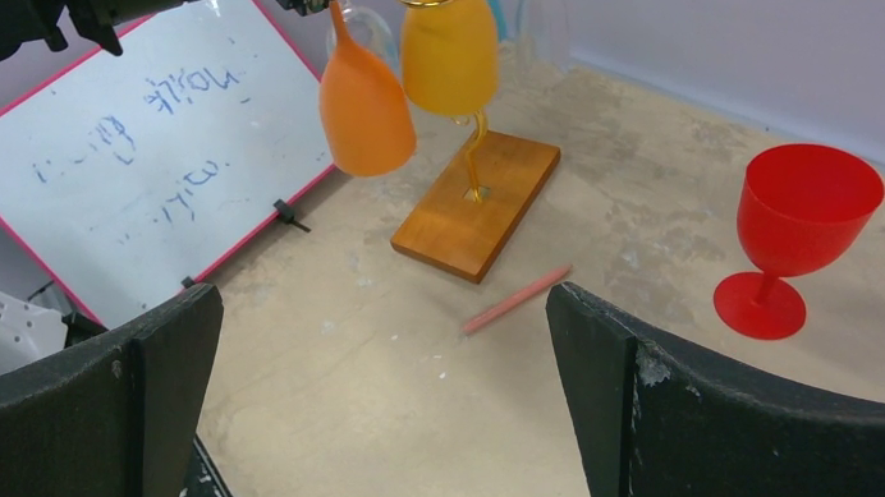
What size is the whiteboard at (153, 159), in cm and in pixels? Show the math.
Actual span: about 40.9 cm
Edge pixels: (24, 244), (302, 62)
Span in pixels = sqrt((302 - 24)^2 + (244 - 62)^2) = 332 px
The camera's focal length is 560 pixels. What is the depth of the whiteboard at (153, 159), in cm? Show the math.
Distance = focal length * actual span / span in pixels = 560 * 40.9 / 332 = 69.0 cm
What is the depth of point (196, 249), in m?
0.70
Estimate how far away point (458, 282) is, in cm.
62.7
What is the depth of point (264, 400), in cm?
60.0
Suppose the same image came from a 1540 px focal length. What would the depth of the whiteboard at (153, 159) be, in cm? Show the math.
Distance = focal length * actual span / span in pixels = 1540 * 40.9 / 332 = 189.7 cm
